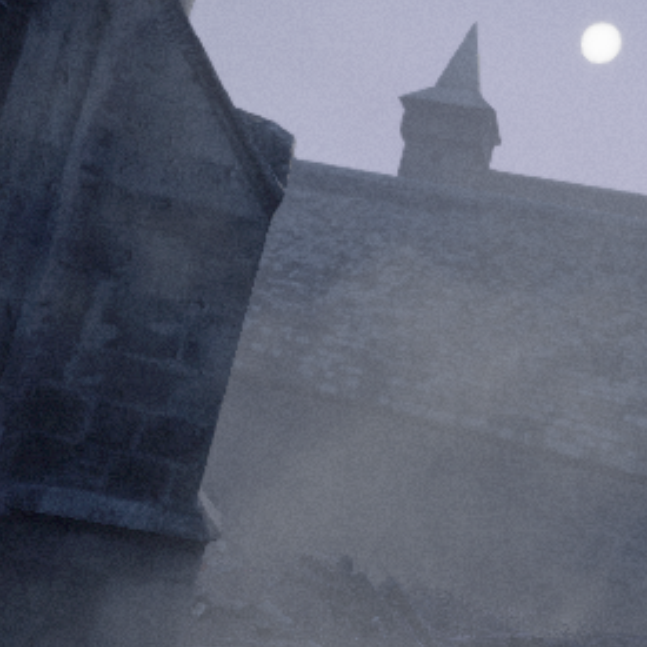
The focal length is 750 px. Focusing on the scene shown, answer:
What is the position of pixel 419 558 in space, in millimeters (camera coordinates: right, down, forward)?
(1908, 4422, 14458)

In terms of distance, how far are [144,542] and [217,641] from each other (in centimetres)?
380

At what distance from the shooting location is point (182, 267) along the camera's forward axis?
224 inches

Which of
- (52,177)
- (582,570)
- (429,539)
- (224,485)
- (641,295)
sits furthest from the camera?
(641,295)

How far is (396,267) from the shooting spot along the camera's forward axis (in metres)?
18.6

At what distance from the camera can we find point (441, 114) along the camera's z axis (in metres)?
33.0

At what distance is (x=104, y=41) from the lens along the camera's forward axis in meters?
5.16

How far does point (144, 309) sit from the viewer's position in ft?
18.5

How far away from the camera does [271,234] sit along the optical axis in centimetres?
2008

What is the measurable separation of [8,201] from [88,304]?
93cm

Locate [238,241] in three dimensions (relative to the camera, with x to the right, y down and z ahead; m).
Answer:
(-0.61, -0.64, 5.74)

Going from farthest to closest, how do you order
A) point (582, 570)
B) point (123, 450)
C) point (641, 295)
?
point (641, 295) → point (582, 570) → point (123, 450)

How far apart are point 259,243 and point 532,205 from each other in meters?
16.4

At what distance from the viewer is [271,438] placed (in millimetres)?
15612

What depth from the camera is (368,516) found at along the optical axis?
1485cm

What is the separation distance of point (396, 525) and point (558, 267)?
308 inches

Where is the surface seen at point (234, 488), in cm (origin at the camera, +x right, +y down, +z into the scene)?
(-172, 329, 1576)

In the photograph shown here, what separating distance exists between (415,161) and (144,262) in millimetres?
29116

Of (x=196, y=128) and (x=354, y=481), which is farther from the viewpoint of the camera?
(x=354, y=481)

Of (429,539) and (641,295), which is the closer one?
(429,539)

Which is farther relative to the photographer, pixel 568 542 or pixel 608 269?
pixel 608 269

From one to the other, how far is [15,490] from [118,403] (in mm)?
864

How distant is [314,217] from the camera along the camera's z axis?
20742 millimetres
